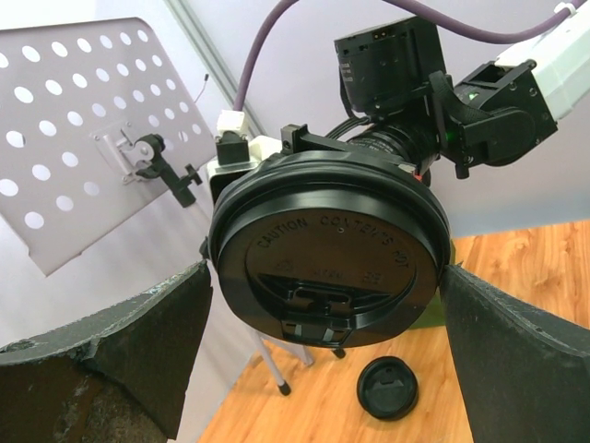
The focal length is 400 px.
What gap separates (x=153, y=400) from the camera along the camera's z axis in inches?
4.02

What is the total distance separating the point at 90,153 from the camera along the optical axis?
1.806 feet

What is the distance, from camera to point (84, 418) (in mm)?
74

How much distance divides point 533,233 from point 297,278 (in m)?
0.743

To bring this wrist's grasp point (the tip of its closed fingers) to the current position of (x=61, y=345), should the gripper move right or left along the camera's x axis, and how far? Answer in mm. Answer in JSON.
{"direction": "left", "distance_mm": 55}

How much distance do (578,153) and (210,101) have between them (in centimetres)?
76.3

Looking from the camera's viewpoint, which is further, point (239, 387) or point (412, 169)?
point (239, 387)

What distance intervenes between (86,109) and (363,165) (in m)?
0.545

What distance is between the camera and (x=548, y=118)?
0.284m

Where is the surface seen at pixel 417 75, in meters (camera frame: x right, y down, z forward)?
(0.087, -0.104, 0.278)

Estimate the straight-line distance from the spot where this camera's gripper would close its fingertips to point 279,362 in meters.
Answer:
0.730

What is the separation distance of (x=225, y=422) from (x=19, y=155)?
22.53 inches

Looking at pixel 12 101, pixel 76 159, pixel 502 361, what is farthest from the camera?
pixel 76 159

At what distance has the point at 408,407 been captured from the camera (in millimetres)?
560

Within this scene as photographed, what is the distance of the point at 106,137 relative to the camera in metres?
0.566

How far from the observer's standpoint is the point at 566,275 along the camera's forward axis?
0.607 metres

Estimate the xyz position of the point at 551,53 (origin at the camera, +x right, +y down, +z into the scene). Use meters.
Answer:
(0.188, -0.123, 0.276)

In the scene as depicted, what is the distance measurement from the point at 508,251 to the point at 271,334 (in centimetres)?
70.2

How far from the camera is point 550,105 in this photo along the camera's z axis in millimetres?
284

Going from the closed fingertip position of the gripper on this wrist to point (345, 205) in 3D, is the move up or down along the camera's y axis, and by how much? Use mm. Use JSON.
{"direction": "up", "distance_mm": 24}

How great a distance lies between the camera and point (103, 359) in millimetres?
80

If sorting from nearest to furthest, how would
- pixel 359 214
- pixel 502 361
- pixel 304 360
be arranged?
pixel 502 361, pixel 359 214, pixel 304 360

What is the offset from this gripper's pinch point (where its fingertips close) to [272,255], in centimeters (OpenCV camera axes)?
(-1.9, -0.8, -1.7)

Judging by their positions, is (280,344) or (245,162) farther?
(280,344)

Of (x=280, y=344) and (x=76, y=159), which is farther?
(x=280, y=344)

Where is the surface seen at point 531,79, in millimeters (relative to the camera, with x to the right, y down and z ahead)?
(171, -102, 273)

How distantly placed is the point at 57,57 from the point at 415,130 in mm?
488
